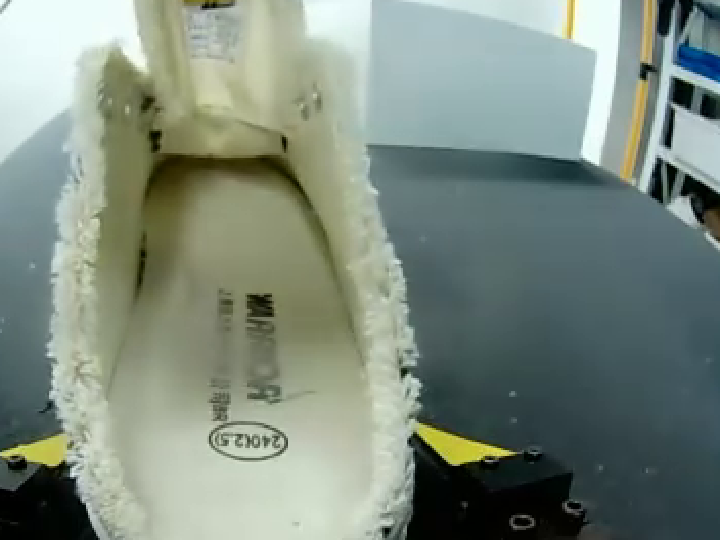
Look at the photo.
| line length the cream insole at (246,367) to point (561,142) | 478 millimeters |
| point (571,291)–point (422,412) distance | 128 millimeters |
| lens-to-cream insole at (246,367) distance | 108 millimeters |
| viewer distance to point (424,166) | 360 millimeters |
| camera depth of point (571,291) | 216 millimeters |
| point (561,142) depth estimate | 459 millimeters |
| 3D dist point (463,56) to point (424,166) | 126 millimeters |
